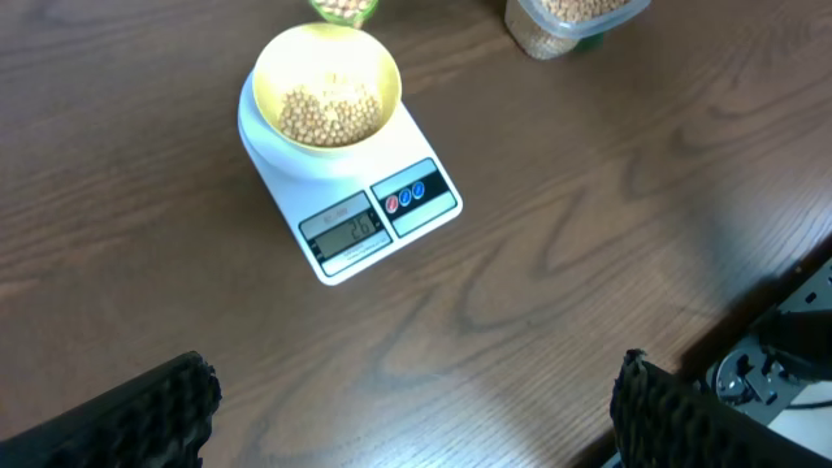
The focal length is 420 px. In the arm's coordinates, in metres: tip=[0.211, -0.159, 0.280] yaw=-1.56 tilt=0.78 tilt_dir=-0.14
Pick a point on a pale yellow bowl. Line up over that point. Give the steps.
Pale yellow bowl: pixel (319, 50)
Spot straight below the gripper: (367, 373)
Offset right in the image ≈ -0.057 m
Offset up in the image ≈ 0.269 m
Image right, in the arm's axes = (cos(yaw), sin(yaw)) = (cos(-1.56), sin(-1.56)) = (0.011, -1.000)
Image up, in the arm's axes = (-sin(yaw), cos(yaw)) = (1.000, 0.011)
Move = offset right × image right + offset up × image up = -0.057 × (0.011, -1.000) + 0.269 × (1.000, 0.011) = (0.268, 0.060) m
Goal = tip + move = (0.211, -0.159) + (0.268, 0.060) = (0.479, -0.099) m
Length of the move = √(0.268² + 0.060²) = 0.275 m
Lined up before moving (within 0.02 m)? 0.275 ≥ 0.02, so no
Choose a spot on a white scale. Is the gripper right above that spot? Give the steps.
White scale: pixel (362, 202)
Spot straight below the gripper: (367, 373)
Offset right in the image ≈ -0.012 m
Offset up in the image ≈ 0.147 m
Image right, in the arm's axes = (cos(yaw), sin(yaw)) = (cos(-1.56), sin(-1.56)) = (0.011, -1.000)
Image up, in the arm's axes = (-sin(yaw), cos(yaw)) = (1.000, 0.011)
Move = offset right × image right + offset up × image up = -0.012 × (0.011, -1.000) + 0.147 × (1.000, 0.011) = (0.147, 0.014) m
Goal = tip + move = (0.211, -0.159) + (0.147, 0.014) = (0.358, -0.145) m
Length of the move = √(0.147² + 0.014²) = 0.148 m
Lined up (within 0.02 m)? 0.148 ≥ 0.02, so no
